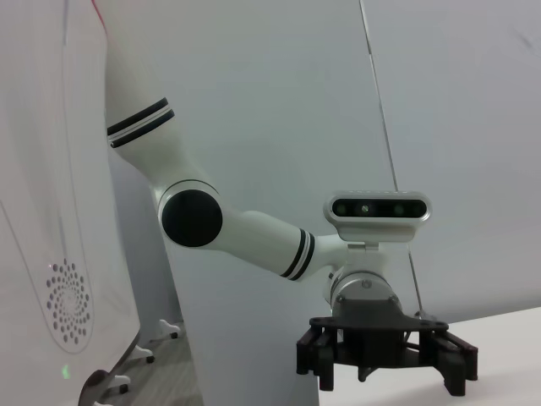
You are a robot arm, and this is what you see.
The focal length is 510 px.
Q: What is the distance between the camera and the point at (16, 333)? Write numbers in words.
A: twenty-one centimetres
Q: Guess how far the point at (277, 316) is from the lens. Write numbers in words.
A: eighty-six centimetres
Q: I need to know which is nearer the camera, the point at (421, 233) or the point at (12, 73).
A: the point at (12, 73)
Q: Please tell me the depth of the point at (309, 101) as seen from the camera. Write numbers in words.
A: eighty-two centimetres
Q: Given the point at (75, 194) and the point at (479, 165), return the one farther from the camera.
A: the point at (479, 165)
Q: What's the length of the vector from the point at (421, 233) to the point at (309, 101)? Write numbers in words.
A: twenty-eight centimetres
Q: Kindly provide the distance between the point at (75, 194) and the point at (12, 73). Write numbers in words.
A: seven centimetres
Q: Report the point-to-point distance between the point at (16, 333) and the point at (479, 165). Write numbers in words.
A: seventy-five centimetres
